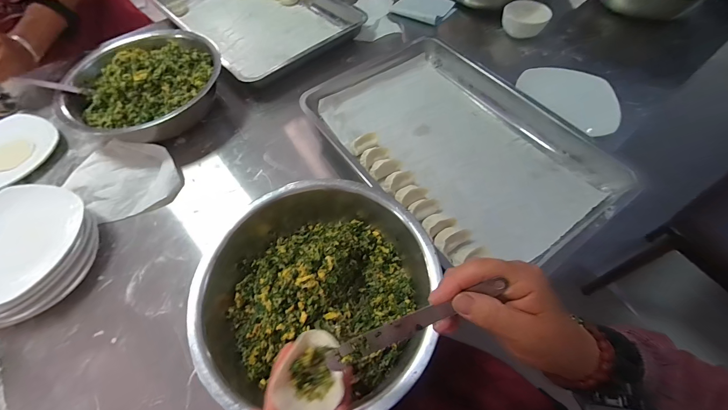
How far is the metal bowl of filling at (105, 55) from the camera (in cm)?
59.5
